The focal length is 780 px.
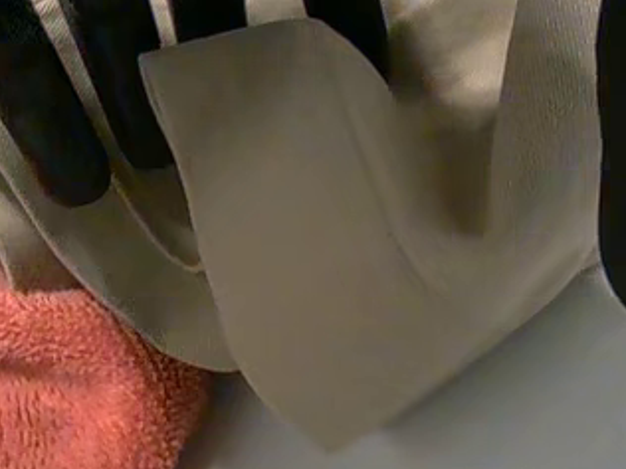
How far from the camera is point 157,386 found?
15.3cm

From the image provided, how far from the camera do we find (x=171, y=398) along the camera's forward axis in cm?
15.4

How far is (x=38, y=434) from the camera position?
143 mm

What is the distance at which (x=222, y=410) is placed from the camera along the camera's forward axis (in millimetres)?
161

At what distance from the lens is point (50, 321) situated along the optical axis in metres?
0.156
